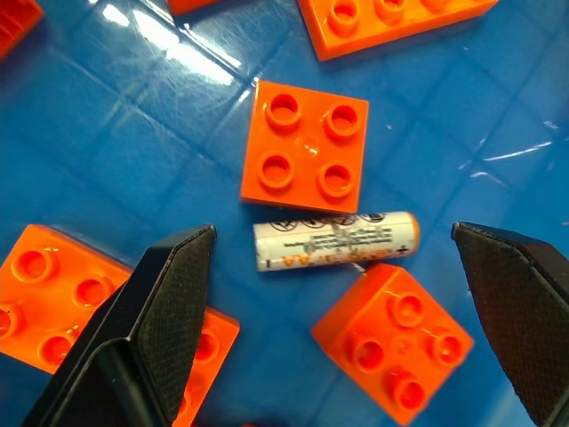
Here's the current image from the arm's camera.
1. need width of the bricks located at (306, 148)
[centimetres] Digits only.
3.3
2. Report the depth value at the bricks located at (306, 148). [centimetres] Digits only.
9.7
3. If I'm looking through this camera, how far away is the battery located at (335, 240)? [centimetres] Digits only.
10.2
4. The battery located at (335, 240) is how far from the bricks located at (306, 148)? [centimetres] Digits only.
2.8
